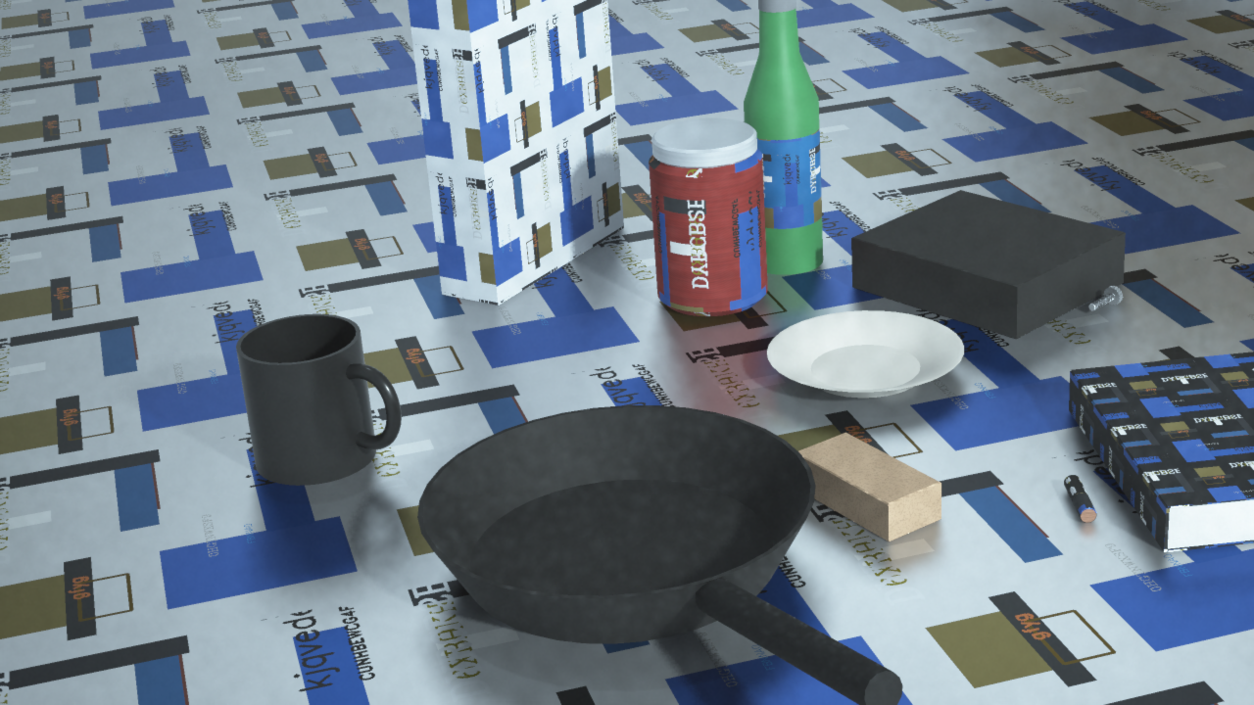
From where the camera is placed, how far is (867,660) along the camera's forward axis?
3.122 ft

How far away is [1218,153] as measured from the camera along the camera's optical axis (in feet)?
5.862

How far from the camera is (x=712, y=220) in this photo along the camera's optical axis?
1487 mm

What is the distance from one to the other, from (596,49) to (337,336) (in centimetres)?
40.7

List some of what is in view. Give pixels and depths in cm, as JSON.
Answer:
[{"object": "bottle", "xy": [787, 142], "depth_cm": 154.6}, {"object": "box", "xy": [988, 262], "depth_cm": 147.4}]

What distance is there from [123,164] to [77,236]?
0.671 ft

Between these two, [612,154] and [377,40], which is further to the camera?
[377,40]

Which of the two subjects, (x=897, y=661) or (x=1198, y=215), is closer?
(x=897, y=661)

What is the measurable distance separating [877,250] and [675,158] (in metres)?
0.178

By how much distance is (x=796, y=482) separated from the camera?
1.197 metres

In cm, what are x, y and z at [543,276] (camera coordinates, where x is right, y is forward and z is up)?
(-6.9, 162.1, 6.3)

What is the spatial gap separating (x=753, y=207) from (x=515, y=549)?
1.341 feet

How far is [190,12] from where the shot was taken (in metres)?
2.540

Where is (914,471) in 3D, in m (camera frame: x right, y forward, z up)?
(0.179, 1.218, -0.074)

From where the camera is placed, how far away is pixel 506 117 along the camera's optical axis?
1.539 m

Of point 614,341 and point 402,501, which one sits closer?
point 402,501

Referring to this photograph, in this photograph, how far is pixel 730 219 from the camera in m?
1.490

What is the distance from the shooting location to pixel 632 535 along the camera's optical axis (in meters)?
1.216
